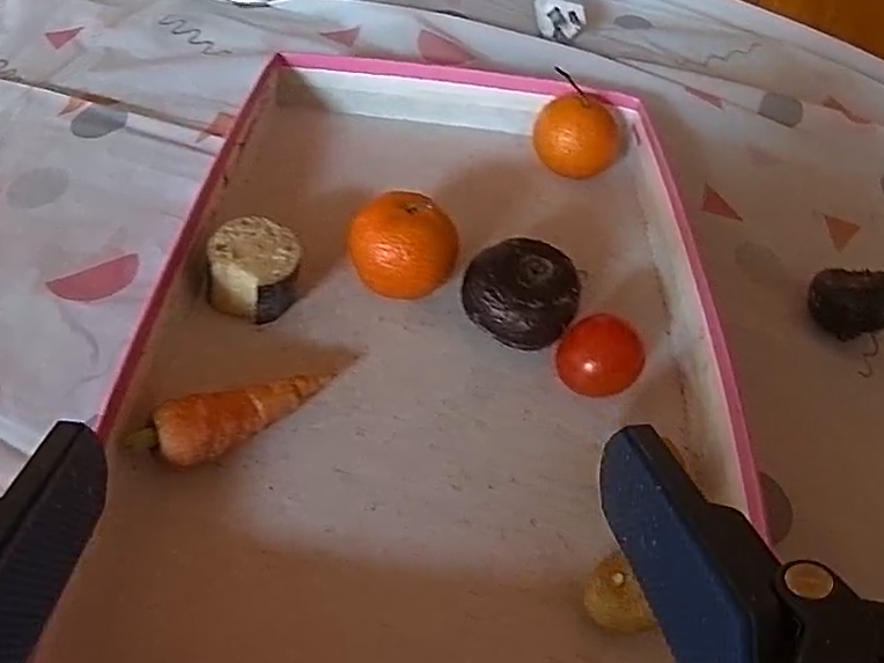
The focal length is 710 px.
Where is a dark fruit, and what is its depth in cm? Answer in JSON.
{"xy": [521, 292], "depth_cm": 23.8}
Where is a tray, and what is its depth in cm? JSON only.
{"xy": [354, 594], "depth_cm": 18.0}
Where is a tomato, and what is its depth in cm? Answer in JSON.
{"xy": [598, 354], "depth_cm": 22.1}
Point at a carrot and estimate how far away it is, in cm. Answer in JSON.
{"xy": [199, 427], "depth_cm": 19.6}
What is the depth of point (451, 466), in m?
0.21
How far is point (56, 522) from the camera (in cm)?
8.8
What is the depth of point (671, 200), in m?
0.27
